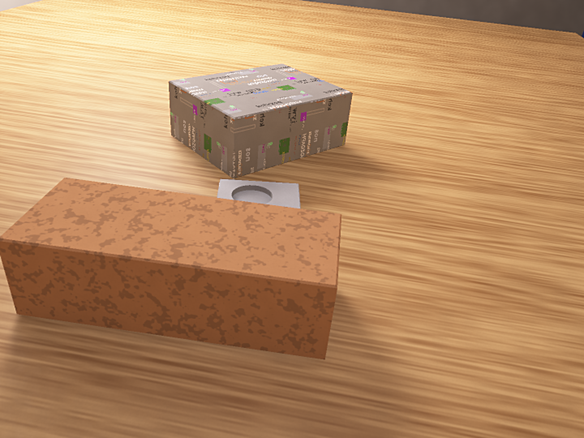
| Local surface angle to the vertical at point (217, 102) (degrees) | 89 |
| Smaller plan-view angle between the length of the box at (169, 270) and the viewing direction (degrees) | 86 |
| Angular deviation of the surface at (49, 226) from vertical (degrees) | 90 |
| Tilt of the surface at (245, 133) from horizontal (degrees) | 90 |
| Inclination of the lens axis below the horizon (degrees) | 32 |
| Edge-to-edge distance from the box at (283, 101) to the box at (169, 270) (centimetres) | 9 |
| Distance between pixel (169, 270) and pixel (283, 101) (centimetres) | 19 |
